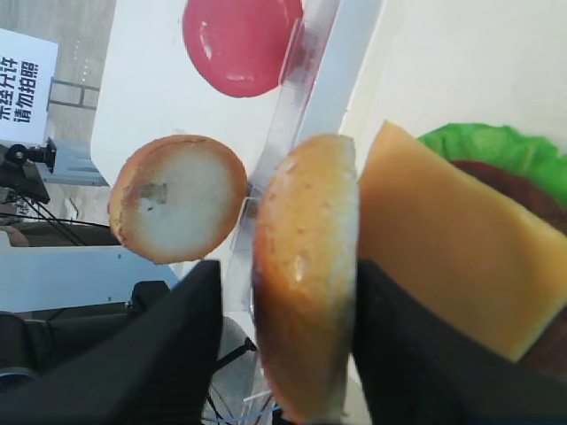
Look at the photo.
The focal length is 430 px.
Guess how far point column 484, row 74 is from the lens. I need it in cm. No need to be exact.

roughly 20 centimeters

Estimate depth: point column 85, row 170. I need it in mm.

roughly 1095 millimeters

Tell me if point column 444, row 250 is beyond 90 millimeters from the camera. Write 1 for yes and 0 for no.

1

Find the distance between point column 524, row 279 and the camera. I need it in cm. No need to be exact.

roughly 13 centimeters

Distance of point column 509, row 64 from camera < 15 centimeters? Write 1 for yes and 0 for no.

0

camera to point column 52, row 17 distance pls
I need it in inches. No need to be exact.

roughly 162 inches

